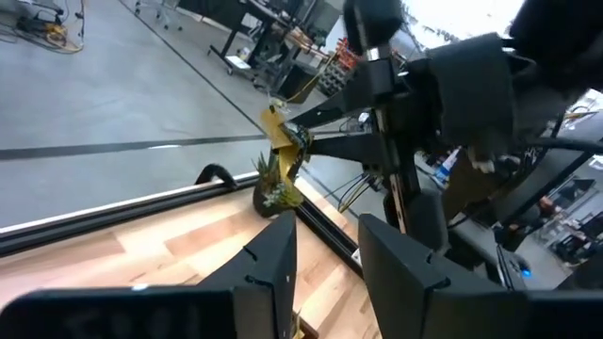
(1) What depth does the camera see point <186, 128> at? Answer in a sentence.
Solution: In camera coordinates, point <186, 128> has a depth of 2.56 m.
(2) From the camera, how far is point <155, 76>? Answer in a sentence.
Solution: The distance between the camera and point <155, 76> comes out to 2.99 m.
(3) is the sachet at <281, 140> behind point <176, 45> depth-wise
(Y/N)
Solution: N
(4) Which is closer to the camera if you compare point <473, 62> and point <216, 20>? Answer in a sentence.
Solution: Out of point <473, 62> and point <216, 20>, closest to the camera is point <473, 62>.
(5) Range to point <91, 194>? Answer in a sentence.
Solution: From the viewpoint of this photo, point <91, 194> is 1.53 m away.
